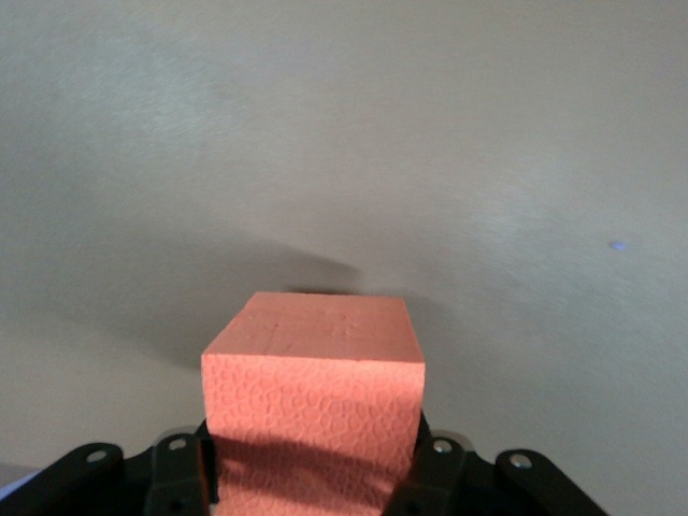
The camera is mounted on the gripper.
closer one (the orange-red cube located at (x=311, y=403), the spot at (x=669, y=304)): orange-red cube located at (x=311, y=403)
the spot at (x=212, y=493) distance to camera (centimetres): 11.6
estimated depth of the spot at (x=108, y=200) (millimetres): 189
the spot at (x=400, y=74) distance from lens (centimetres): 18.0
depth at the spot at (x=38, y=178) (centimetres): 18.7
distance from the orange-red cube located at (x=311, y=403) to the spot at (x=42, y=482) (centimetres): 6.4
